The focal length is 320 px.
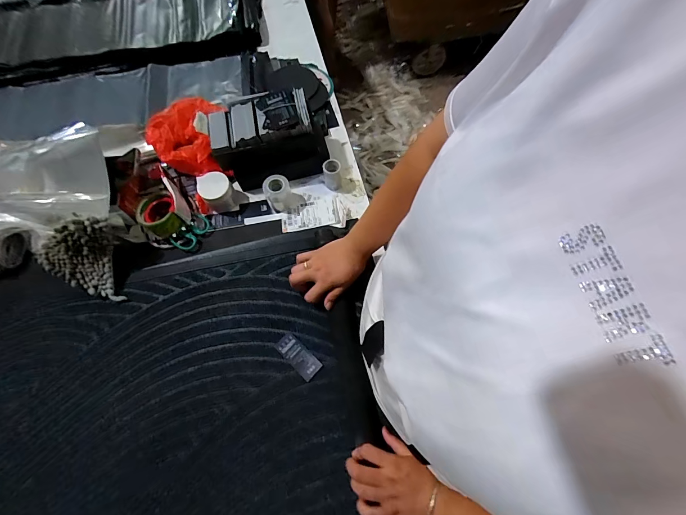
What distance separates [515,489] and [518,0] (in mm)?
1938

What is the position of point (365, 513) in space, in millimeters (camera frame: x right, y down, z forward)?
(32, 360, 455)

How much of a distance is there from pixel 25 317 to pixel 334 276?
61.9cm

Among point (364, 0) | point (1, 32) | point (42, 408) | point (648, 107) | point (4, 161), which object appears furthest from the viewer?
point (364, 0)

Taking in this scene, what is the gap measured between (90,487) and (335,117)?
878mm

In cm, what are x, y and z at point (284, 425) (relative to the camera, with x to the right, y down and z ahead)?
(-10.1, 29.3, 56.3)

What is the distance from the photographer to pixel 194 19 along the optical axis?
0.860 meters

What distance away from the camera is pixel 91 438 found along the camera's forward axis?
0.553 metres

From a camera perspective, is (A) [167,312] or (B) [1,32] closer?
(A) [167,312]

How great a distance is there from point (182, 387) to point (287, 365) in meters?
0.190

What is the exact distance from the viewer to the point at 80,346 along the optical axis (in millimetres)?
617

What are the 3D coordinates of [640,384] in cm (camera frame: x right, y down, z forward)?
(13.2, 5.6, 14.3)

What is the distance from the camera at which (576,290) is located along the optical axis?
0.558 feet

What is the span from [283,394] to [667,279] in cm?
54.7

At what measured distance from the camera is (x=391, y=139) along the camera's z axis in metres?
1.661

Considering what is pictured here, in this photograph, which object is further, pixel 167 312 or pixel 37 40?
pixel 37 40

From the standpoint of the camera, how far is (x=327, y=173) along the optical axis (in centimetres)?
70.3

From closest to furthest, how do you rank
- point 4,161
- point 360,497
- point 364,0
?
point 360,497 < point 4,161 < point 364,0

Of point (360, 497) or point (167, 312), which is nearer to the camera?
point (360, 497)

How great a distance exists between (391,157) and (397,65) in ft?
1.970

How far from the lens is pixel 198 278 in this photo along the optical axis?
2.136 ft

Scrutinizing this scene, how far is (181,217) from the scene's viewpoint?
67.7cm

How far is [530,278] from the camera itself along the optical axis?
0.184 metres
